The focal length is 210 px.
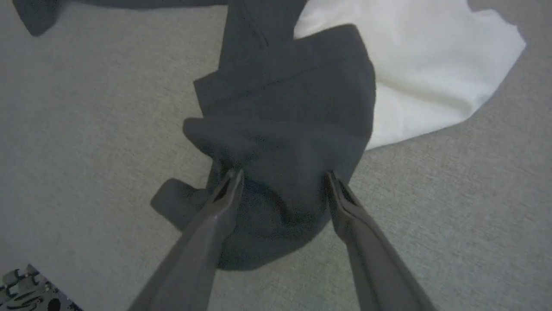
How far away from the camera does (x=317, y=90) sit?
14.4 centimetres

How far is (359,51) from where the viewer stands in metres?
0.139

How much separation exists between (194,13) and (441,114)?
0.204 meters

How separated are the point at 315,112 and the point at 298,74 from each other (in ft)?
0.094

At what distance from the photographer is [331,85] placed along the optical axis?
143 millimetres

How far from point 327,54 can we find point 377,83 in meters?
0.043

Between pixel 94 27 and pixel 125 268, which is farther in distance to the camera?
pixel 94 27

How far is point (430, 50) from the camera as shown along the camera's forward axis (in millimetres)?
138

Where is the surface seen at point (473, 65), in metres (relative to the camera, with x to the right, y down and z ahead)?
(0.134, -0.060, 0.138)

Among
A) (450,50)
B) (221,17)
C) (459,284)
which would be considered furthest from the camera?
(221,17)

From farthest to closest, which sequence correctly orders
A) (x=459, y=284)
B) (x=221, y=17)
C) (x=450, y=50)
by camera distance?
(x=221, y=17), (x=450, y=50), (x=459, y=284)

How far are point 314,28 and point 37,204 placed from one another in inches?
9.52

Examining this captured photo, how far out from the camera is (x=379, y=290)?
5.6 centimetres

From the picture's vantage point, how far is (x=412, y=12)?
14.5 centimetres

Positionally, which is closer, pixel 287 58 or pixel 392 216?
pixel 392 216

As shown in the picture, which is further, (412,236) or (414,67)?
(414,67)

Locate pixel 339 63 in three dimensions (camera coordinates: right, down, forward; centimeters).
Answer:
(4.2, -6.0, 14.0)

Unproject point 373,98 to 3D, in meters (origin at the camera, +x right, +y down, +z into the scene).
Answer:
(0.067, -0.038, 0.144)

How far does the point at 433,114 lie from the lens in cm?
14.7

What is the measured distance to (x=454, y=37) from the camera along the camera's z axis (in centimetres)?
13.7

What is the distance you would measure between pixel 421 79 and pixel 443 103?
0.024 meters

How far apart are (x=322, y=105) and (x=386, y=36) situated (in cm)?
6.4

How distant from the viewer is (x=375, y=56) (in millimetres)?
145
